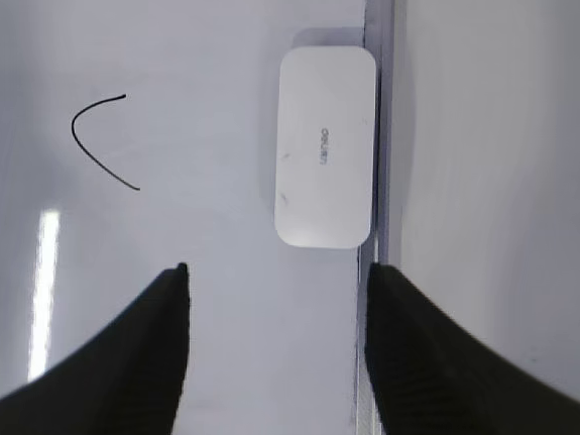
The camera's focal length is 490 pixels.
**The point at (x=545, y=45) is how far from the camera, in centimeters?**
32.9 centimeters

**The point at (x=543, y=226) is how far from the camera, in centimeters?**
33.8 centimeters

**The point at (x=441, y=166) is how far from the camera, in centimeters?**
34.2 centimeters

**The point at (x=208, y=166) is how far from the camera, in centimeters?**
35.1 centimeters

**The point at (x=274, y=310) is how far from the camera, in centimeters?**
35.1 centimeters

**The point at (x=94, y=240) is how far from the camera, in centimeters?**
36.3 centimeters

